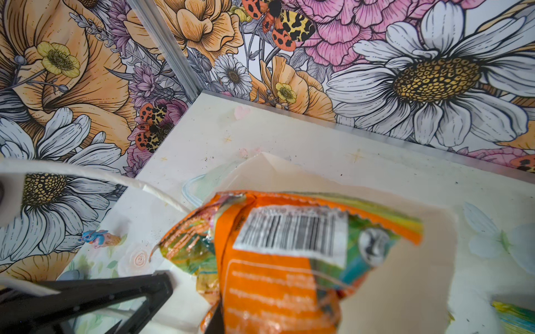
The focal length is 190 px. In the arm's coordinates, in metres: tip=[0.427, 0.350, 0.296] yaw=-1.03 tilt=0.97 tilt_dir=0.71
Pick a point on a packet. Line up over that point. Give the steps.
Packet: pixel (281, 252)
Spot straight below the gripper: (259, 284)
Offset right in the image ≈ 0.017 m
Offset up in the image ≈ 0.009 m
Image right, in the arm's axes = (cos(yaw), sin(yaw)) = (cos(-1.03), sin(-1.03)) = (0.515, -0.857)
Image up, in the arm's axes = (-sin(yaw), cos(yaw)) = (0.857, 0.515)
Move = offset right × image right + offset up × image up = 0.017 × (0.515, -0.857) + 0.009 × (0.857, 0.515) = (0.016, -0.010) m
Goal = tip + move = (0.427, 0.350) + (0.016, -0.010) = (0.443, 0.340) m
Distance to move = √(0.016² + (-0.010)²) = 0.019 m
Lined up to begin with (within 0.02 m)? 0.019 < 0.02, so yes
